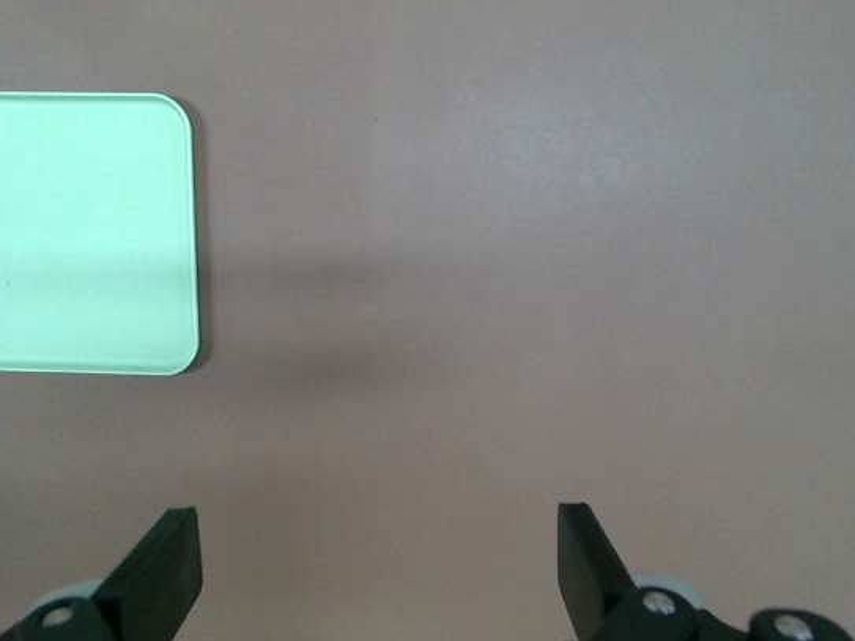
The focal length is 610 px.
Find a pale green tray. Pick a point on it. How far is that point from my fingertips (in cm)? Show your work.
Where the fingertips would meet: at (379, 514), depth ≈ 16.4 cm
Pale green tray: at (54, 211), depth ≈ 57.5 cm
Ahead = object depth - fingertip depth = 57.5 - 16.4 = 41.1 cm
Right of the fingertips ≈ -33.7 cm
Down from the fingertips ≈ -13.6 cm
Distance = sqrt(ahead^2 + right^2 + down^2) = sqrt(41.1^2 + (-33.7)^2 + (-13.6)^2) = 54.9 cm
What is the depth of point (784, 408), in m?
0.583
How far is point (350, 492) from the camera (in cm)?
61.4
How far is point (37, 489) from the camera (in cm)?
62.7
